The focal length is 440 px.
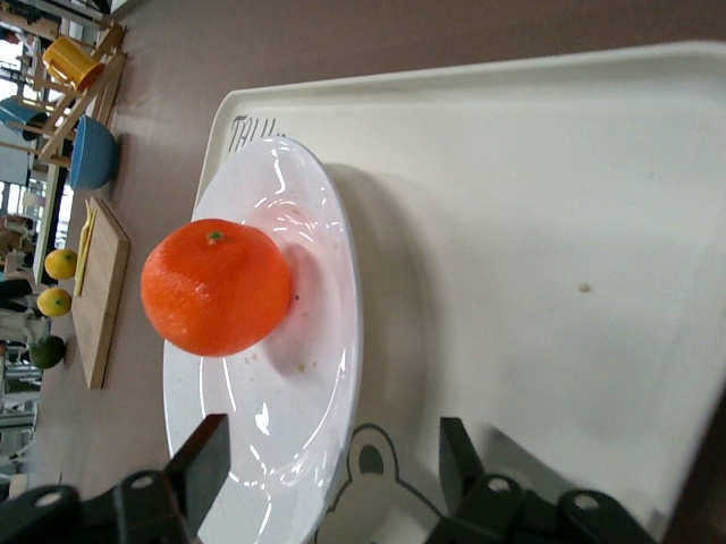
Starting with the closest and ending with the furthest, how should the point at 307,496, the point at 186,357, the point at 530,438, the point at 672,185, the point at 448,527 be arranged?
the point at 448,527, the point at 672,185, the point at 530,438, the point at 307,496, the point at 186,357

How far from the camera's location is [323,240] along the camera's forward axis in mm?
212

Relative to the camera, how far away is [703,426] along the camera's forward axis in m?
0.107

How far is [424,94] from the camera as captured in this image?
198 millimetres

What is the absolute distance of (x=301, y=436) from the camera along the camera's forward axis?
223 mm

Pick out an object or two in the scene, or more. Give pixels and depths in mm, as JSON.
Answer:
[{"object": "orange", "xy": [216, 288], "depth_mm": 201}, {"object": "plate", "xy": [322, 339], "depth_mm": 219}]

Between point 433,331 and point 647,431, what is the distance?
0.080 meters

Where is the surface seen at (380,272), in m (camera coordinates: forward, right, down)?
(0.205, 0.007, -0.001)

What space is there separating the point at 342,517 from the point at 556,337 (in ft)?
0.447

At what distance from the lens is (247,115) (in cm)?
34.7

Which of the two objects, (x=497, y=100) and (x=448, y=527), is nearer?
(x=448, y=527)

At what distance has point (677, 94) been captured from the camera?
12.1 centimetres

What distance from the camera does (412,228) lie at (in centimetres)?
19.3

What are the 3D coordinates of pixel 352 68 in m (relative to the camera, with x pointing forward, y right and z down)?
(0.247, -0.008, -0.116)

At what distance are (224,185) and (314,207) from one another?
0.094m

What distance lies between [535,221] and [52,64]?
0.987 m

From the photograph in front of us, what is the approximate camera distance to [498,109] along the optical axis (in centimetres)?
16.6

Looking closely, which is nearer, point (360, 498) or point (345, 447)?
point (345, 447)
